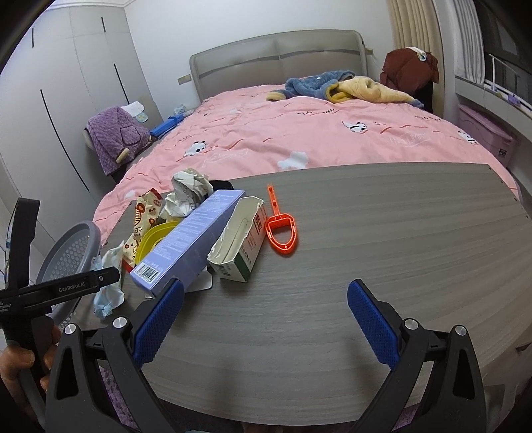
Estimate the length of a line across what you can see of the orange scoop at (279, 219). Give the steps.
Real span ≈ 2.9 cm
Opposite edges: (266, 221), (293, 218)
Span in the image = √((293 - 266)² + (221 - 218)²) = 27 px
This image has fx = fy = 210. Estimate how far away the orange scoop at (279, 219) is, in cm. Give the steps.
Distance from the camera = focal length · real span / span in the image = 210 · 2.9 / 27 = 22.6 cm
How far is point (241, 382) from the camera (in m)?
0.123
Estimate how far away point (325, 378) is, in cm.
11.4
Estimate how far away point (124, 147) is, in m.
1.080
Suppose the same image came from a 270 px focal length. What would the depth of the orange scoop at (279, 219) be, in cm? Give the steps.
Distance from the camera = focal length · real span / span in the image = 270 · 2.9 / 27 = 29.0 cm
